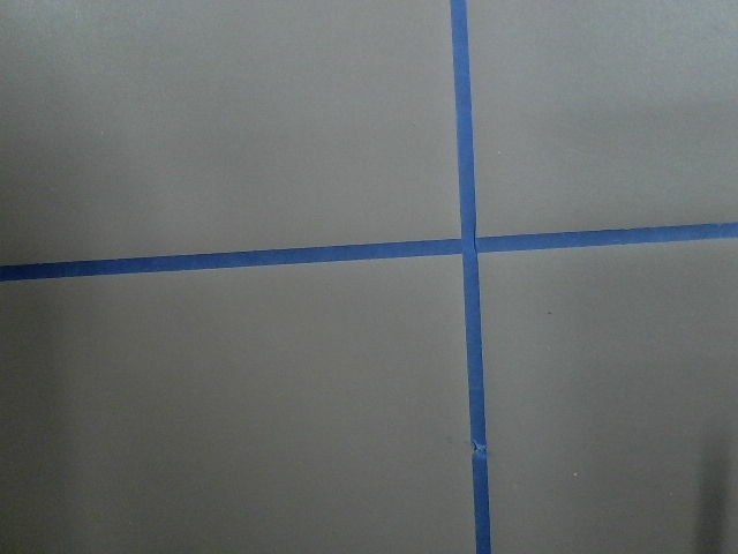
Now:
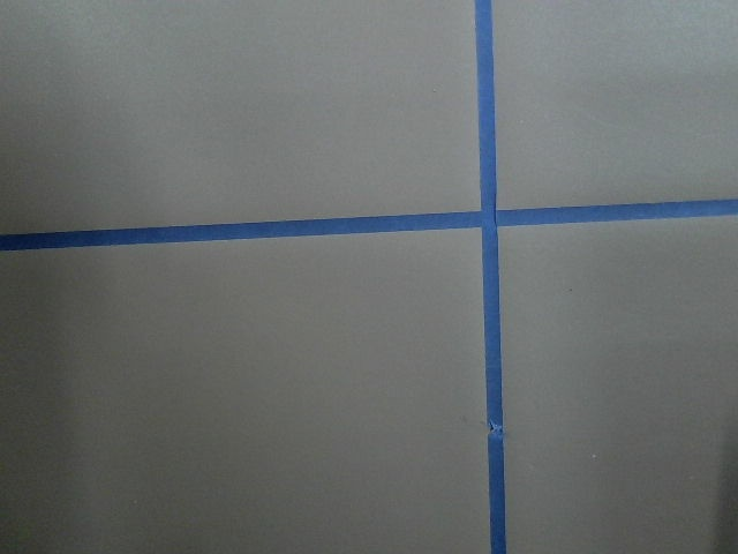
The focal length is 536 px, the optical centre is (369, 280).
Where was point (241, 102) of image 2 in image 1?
[230, 136]
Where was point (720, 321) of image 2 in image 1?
[694, 342]
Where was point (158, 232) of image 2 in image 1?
[151, 261]
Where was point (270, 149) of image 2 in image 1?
[258, 181]
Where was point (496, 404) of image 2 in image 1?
[479, 424]
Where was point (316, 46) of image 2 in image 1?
[301, 83]
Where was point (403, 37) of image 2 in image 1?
[384, 73]
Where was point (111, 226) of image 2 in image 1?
[105, 256]
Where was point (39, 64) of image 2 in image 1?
[36, 101]
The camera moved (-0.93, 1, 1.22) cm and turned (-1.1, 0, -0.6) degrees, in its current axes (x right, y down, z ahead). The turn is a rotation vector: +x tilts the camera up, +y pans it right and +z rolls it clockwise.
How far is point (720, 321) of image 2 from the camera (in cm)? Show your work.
In image 1: (694, 342)
Lens distortion: small
Corrected for the turn = (694, 342) rotated by (1.1, 0, 0.6) degrees = (693, 335)
Shift in x = 693 - 720 = -27 px
Pixels from centre = 693 - 369 = 324 px
Depth = (focal length * move right - pixels from centre * move ahead) / shift = (536 * (-0.93) - 324 * 1.22) / (-27) = (-498.48 - 395.28) / (-27) = -893.76 / (-27) = 33.1 cm
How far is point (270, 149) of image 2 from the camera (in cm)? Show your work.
In image 1: (258, 181)
Lens distortion: small
Corrected for the turn = (258, 181) rotated by (1.1, 0, 0.6) degrees = (259, 169)
Shift in y = 169 - 149 = 20 px
Pixels from centre = 169 - 280 = -111 px
Depth = (focal length * move down - pixels from centre * move ahead) / shift = (536 * 1 - (-111) * 1.22) / 20 = (536 - (-135.42)) / 20 = 671.42 / 20 = 33.6 cm
